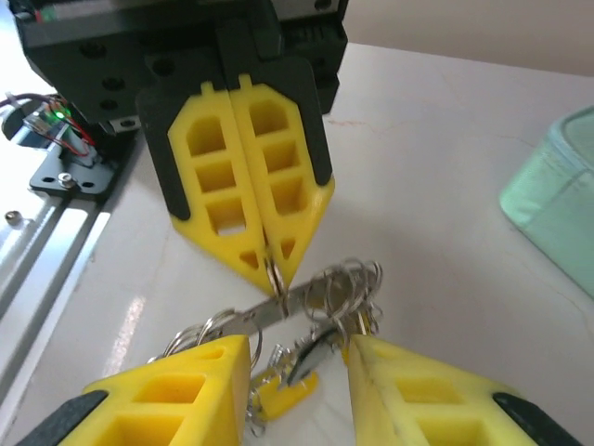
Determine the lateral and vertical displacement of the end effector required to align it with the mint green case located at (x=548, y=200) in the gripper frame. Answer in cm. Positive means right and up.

21.7, -5.2

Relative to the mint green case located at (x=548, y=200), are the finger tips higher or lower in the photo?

lower

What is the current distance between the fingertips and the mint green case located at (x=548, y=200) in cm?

31.6

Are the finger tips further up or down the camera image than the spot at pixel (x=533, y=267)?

down

